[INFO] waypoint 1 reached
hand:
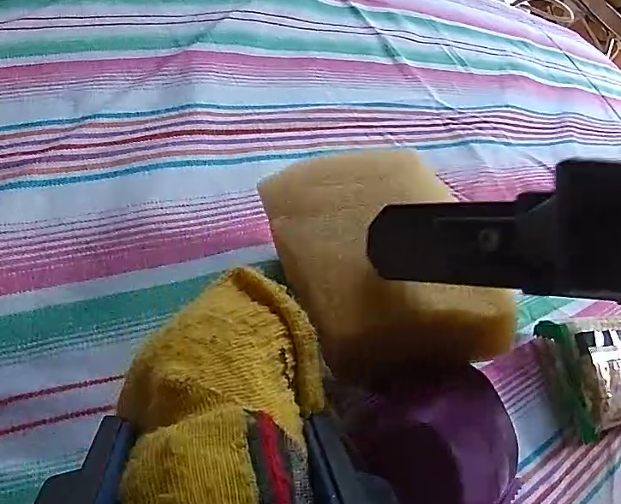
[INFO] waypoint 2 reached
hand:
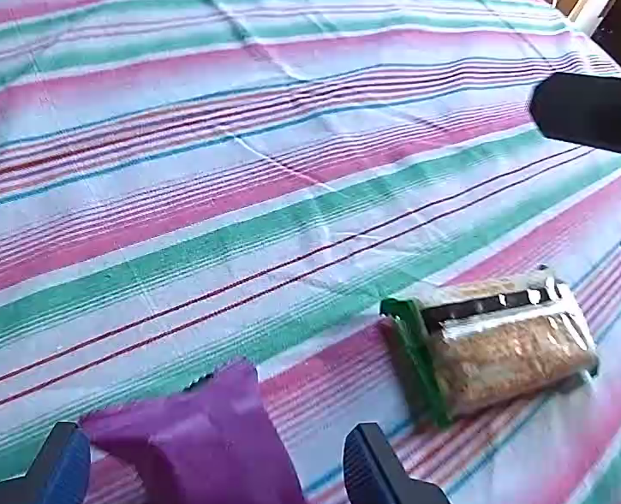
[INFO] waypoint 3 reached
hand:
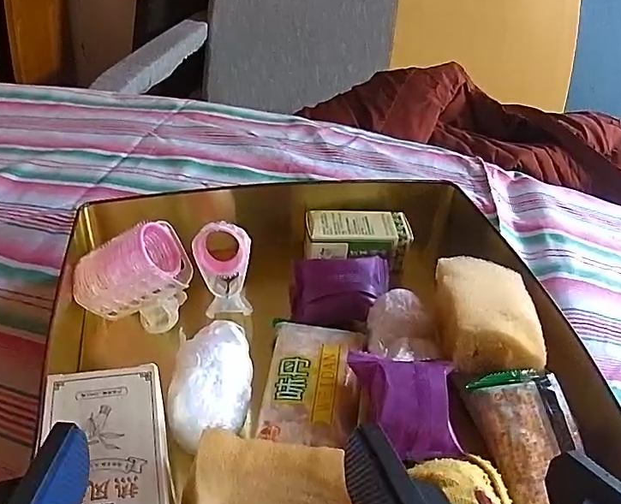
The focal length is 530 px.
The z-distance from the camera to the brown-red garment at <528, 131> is 665 mm.
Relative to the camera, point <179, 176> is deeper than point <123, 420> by 269 mm.
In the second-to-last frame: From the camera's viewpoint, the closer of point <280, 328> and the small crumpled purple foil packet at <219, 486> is the small crumpled purple foil packet at <219, 486>.
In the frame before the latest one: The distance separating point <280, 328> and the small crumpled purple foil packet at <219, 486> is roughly 79 mm.
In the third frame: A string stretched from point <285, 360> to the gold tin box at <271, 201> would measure 132 mm.
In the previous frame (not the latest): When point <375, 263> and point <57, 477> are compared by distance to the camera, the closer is point <57, 477>.
